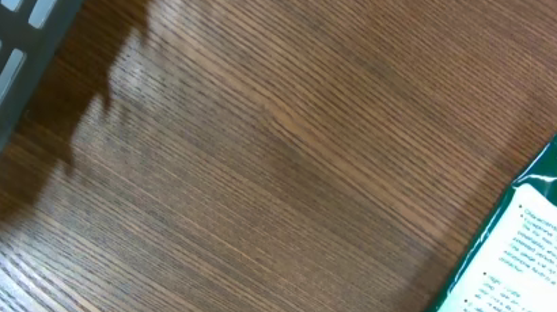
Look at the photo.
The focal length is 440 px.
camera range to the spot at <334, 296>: 21 centimeters
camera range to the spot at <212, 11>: 21 centimeters
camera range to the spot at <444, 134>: 22 centimeters
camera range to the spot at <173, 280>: 21 centimeters
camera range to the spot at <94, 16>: 21 centimeters
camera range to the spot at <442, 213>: 22 centimeters
